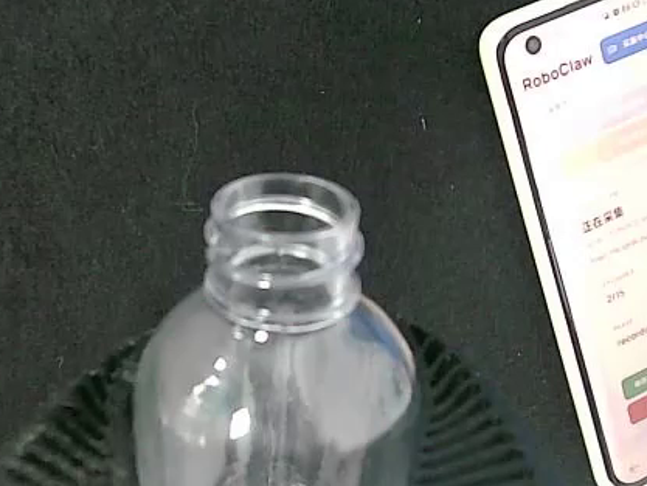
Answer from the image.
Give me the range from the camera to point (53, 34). Along the camera's viewing axis, point (53, 34) is 6.6 inches out.
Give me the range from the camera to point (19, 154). Along the camera's viewing axis, point (19, 154) is 6.7 inches out.
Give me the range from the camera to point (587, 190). Along the camera's viewing axis, point (587, 190) is 8.2 inches out.
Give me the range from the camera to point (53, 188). Along the camera's viewing axis, point (53, 188) is 6.8 inches out.
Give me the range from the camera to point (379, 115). Along the camera's viewing axis, point (379, 115) is 7.6 inches out.
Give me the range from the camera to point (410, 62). Along the camera's viewing axis, point (410, 62) is 7.6 inches out.
